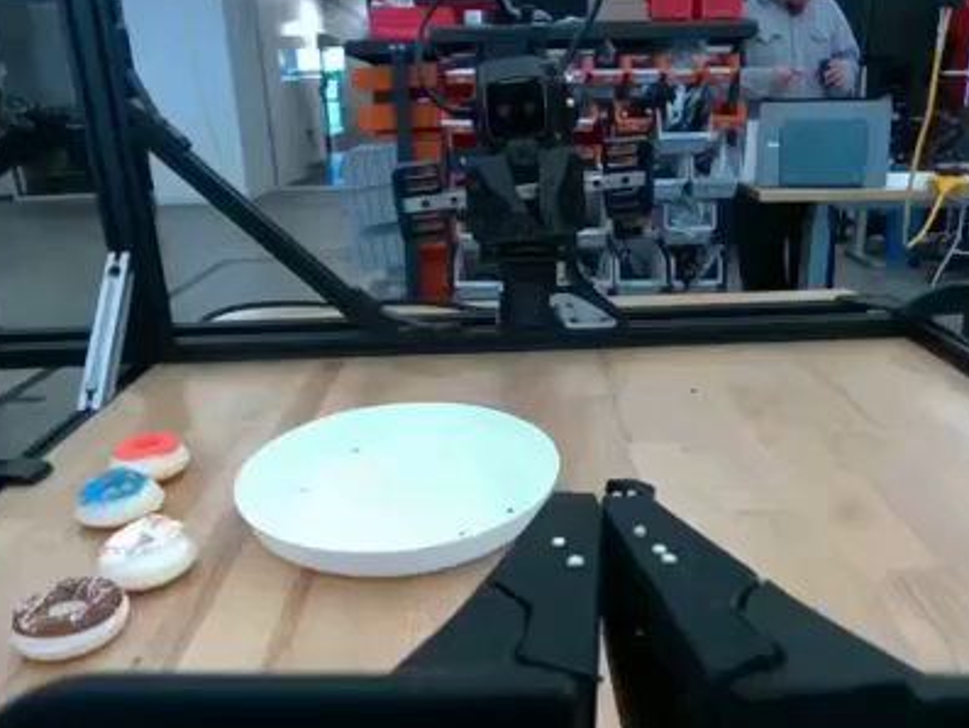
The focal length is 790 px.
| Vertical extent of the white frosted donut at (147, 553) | 1.9 cm |
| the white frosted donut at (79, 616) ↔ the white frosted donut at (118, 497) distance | 12.4 cm |
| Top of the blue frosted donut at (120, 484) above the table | 1.7 cm |
